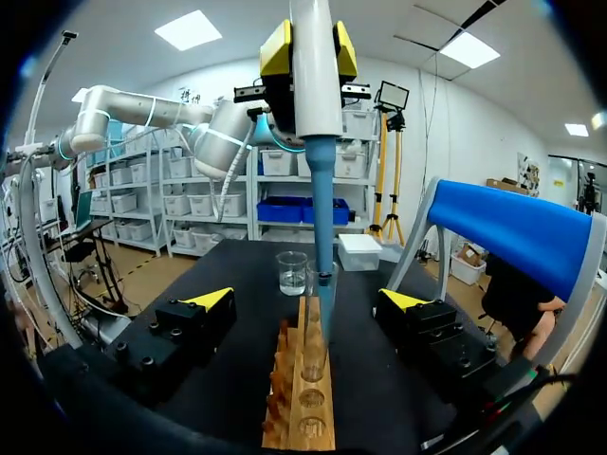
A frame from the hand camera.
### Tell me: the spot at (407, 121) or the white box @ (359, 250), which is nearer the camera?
It's the white box @ (359, 250).

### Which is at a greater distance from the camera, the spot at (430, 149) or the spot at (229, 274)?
That would be the spot at (430, 149).

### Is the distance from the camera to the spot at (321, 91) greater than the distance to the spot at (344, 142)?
no

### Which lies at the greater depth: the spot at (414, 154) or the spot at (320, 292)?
The spot at (414, 154), it's more distant.

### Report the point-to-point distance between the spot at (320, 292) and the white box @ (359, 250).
Close to 0.41 m.

